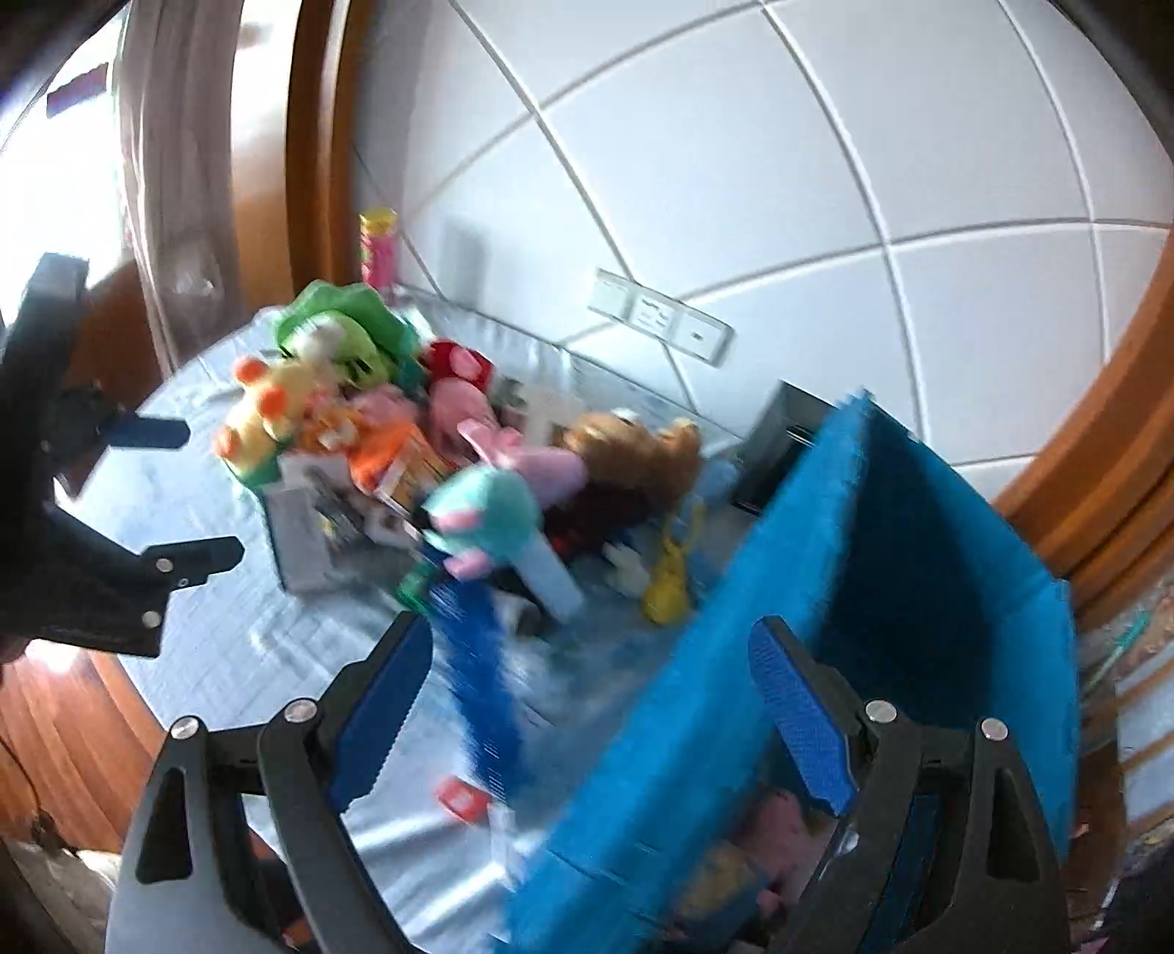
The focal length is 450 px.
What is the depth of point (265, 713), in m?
0.336
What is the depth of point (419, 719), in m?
0.378
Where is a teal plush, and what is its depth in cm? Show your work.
Position in the image: (499, 494)
Opposite edges: (476, 548), (490, 465)
Span in pixels = sqrt((490 - 476)^2 + (548 - 465)^2) = 84 px
Physical span ≈ 7.1 cm
Distance = focal length * physical span / span in pixels = 450 * 7.1 / 84 = 38.0 cm
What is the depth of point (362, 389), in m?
0.487
